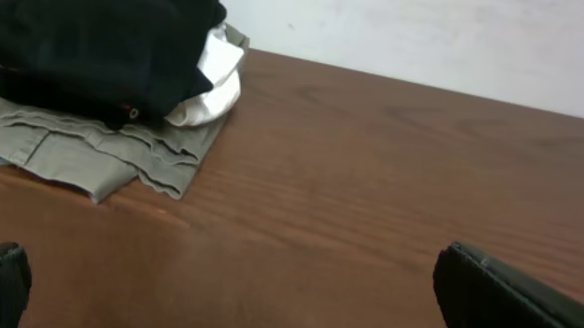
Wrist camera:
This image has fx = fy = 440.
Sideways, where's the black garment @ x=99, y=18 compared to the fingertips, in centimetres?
It's 11.1 centimetres to the left.
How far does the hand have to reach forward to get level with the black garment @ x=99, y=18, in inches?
10.9 inches along the approach axis.
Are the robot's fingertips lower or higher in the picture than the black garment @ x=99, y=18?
In the picture, the robot's fingertips appear lower than the black garment @ x=99, y=18.
